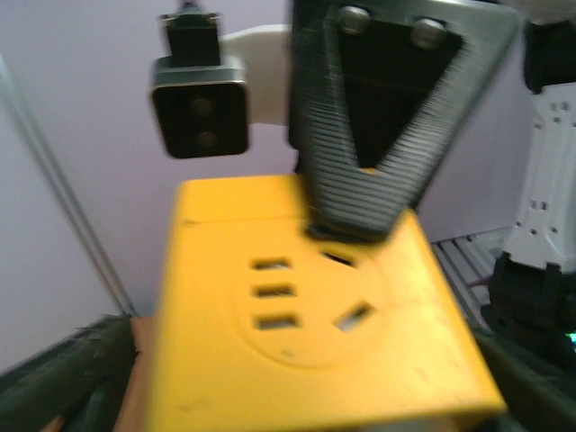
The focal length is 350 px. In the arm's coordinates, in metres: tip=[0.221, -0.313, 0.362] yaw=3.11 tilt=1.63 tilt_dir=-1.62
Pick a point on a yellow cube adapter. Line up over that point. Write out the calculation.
Yellow cube adapter: at (291, 332)
Where the gripper would land: (287, 338)
Error right in the picture ≈ 0.008 m
Error up in the picture ≈ -0.026 m
Picture right, in the arm's axes = (cos(yaw), sin(yaw)) = (cos(3.11), sin(3.11)) = (-1.000, 0.032)
Picture up, in the arm's axes = (-sin(yaw), cos(yaw)) = (-0.032, -1.000)
Move = error right × picture right + error up × picture up = 0.008 × (-1.000, 0.032) + (-0.026) × (-0.032, -1.000) = (-0.007, 0.026) m
Goal = tip + move = (0.221, -0.313) + (-0.007, 0.026) = (0.214, -0.287) m
Distance to move = √((-0.007)² + 0.026²) = 0.027 m
Already lined up (within 0.02 m)? 0.027 ≥ 0.02, so no
